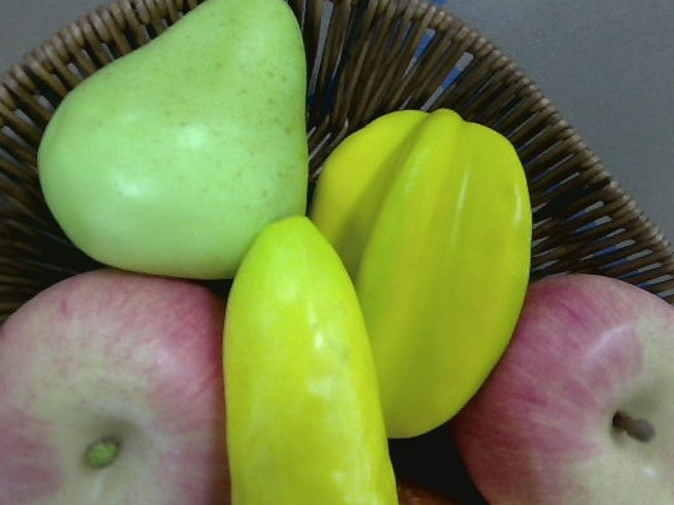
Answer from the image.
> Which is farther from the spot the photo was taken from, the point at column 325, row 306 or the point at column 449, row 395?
point at column 449, row 395
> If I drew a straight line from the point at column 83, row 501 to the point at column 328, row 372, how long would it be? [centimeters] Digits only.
7
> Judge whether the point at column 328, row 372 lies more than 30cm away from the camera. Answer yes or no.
No
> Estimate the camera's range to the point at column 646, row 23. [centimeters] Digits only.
25
